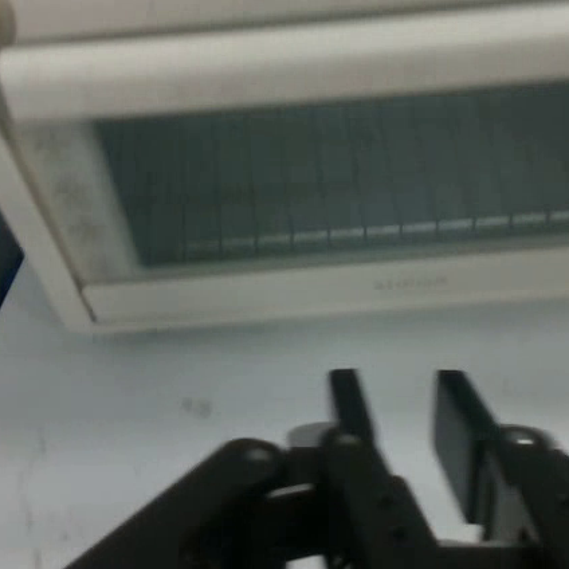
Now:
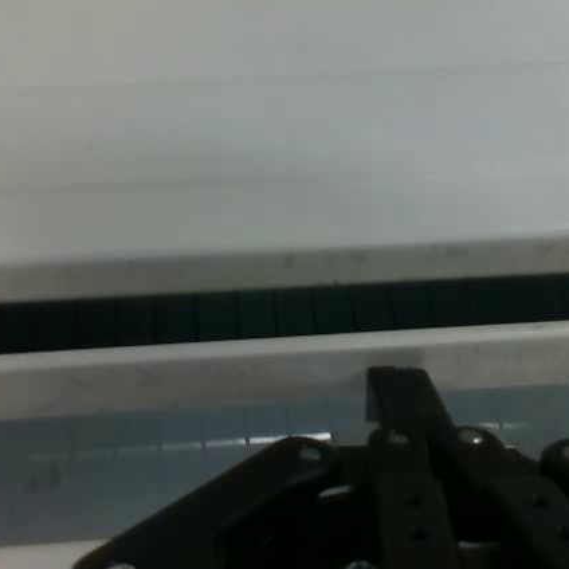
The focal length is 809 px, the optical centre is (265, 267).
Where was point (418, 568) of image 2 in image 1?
on the gripper
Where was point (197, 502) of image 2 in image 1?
on the gripper
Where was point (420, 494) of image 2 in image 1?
on the gripper
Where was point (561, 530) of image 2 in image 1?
on the gripper
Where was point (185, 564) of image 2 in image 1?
on the gripper
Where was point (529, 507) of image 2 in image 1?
on the gripper
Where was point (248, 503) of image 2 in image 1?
on the gripper
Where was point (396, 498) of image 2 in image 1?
on the gripper
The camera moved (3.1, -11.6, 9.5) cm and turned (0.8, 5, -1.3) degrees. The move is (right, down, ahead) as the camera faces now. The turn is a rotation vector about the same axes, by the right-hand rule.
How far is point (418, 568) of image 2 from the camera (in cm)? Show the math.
Match in image 1: it moves with the camera, so can't triangulate
Depth: about 9.5 cm
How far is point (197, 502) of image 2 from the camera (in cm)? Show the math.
Match in image 1: it moves with the camera, so can't triangulate
Depth: about 11.7 cm
